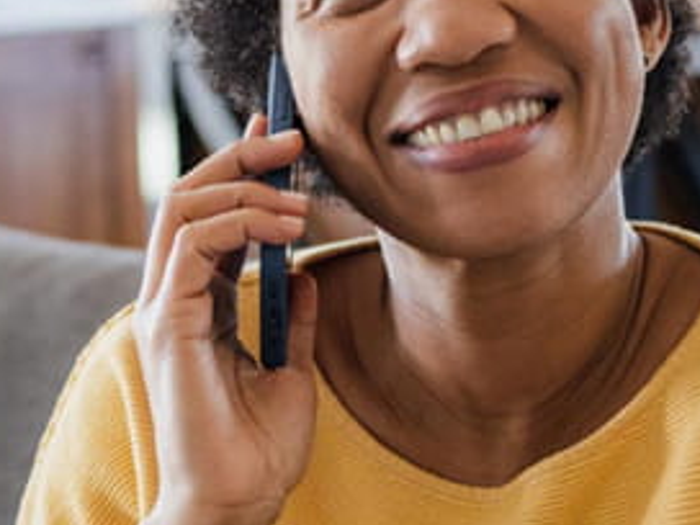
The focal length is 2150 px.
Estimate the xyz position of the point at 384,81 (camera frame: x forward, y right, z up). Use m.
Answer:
(1.19, 0.02, 0.10)

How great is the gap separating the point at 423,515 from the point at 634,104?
26cm

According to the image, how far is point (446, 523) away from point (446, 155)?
0.67 ft

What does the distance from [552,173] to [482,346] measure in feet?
0.44

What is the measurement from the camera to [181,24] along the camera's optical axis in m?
1.44

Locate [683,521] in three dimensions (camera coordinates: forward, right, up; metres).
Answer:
(1.13, 0.17, -0.14)

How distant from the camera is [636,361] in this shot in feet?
3.98

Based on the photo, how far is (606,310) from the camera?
124cm

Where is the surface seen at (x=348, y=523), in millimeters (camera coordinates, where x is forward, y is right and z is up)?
(1214, -1, -147)

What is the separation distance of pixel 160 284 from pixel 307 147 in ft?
0.45

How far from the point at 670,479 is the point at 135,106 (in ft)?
13.6

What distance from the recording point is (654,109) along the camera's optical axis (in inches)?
55.0

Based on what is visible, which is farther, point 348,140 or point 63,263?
point 63,263

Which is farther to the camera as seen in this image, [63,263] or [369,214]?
[63,263]

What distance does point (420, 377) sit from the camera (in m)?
1.27

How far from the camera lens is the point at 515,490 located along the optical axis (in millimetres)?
1182

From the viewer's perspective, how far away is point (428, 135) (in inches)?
45.8

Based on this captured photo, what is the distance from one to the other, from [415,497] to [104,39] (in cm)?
396

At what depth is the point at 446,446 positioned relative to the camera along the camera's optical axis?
48.7 inches

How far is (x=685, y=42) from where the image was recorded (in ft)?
4.58
